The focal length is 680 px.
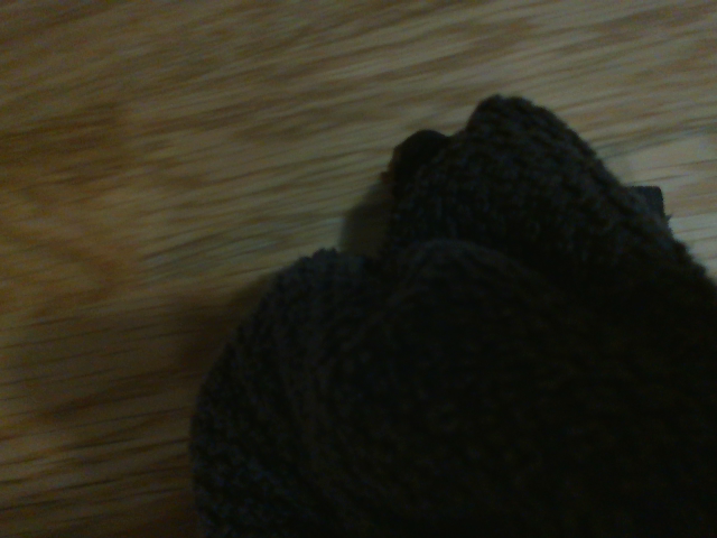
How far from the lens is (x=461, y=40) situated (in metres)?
0.191

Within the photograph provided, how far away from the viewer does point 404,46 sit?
0.628ft

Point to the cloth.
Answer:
(471,371)
